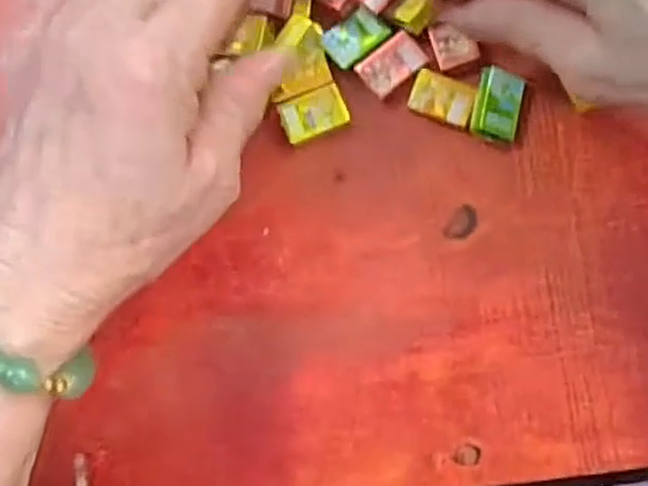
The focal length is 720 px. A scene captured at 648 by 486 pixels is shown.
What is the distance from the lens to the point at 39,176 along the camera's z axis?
0.706 feet

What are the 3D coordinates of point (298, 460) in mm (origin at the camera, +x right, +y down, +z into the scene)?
(-9, 84, 281)

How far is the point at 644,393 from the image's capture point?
261 millimetres

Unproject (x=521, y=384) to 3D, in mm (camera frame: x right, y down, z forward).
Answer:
(75, 54, 268)

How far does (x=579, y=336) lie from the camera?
26.6 cm

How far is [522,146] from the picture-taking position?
272 mm

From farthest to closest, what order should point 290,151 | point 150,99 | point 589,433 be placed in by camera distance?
point 290,151
point 589,433
point 150,99

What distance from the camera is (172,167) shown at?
0.730ft

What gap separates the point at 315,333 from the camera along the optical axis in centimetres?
28.4

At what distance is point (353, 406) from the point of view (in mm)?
278

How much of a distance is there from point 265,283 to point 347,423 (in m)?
0.063

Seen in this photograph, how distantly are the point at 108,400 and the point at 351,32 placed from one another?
0.566 feet

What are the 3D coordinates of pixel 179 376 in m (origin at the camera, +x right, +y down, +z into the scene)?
(-0.056, 0.052, 0.292)

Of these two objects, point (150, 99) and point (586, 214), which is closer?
point (150, 99)

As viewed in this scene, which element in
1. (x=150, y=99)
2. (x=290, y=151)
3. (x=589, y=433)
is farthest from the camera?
(x=290, y=151)

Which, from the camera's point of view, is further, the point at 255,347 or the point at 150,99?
the point at 255,347

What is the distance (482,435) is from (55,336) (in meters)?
0.153

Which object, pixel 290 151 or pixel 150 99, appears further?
pixel 290 151

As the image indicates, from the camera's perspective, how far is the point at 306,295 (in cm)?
28.6

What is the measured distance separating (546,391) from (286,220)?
0.394 ft

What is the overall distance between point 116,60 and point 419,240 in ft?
0.424

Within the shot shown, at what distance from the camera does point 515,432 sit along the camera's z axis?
10.50 inches

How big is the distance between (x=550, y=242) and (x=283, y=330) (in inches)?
4.32
